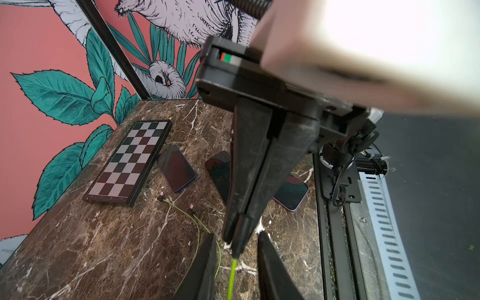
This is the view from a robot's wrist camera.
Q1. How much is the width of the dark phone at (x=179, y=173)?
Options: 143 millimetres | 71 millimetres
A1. 71 millimetres

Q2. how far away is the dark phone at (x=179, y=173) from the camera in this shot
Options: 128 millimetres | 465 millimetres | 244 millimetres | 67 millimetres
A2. 465 millimetres

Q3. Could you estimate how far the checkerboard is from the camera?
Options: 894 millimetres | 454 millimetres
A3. 454 millimetres

